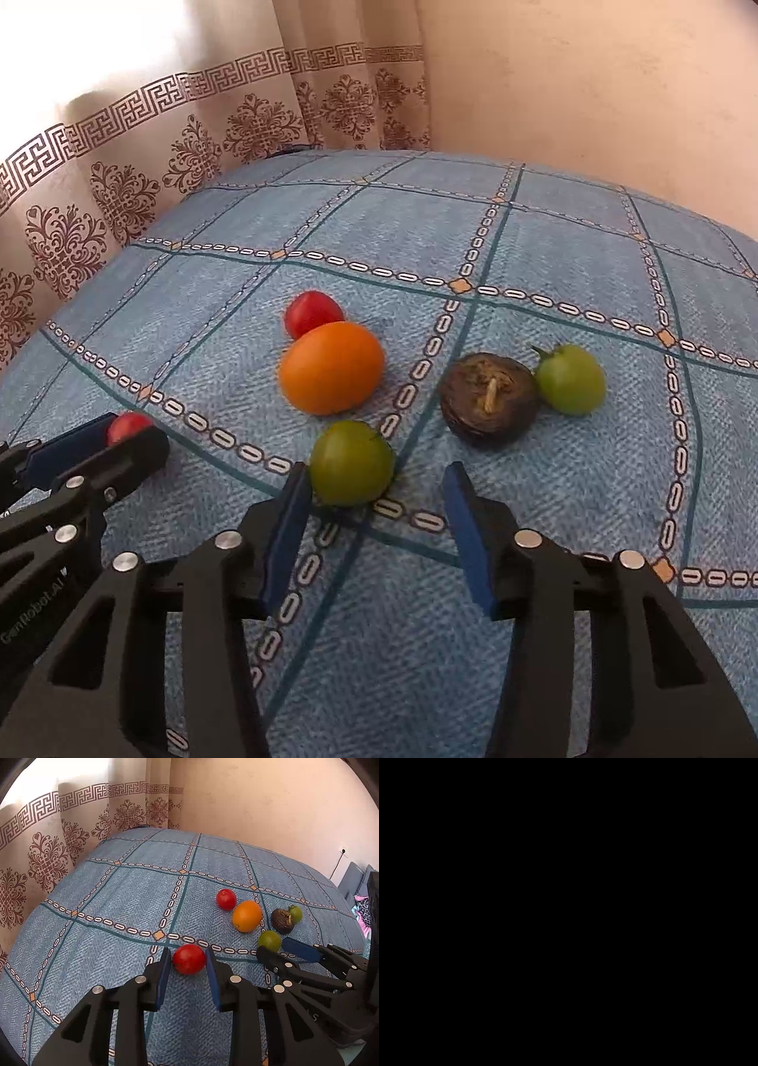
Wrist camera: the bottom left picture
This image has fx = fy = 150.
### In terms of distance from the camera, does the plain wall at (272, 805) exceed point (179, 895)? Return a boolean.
True

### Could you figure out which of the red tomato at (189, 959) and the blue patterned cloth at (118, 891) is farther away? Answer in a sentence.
Measured from the camera, the farther of the red tomato at (189, 959) and the blue patterned cloth at (118, 891) is the blue patterned cloth.

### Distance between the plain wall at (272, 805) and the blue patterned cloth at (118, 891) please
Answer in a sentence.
From the plain wall at (272, 805) to the blue patterned cloth at (118, 891) it is 1138 mm.

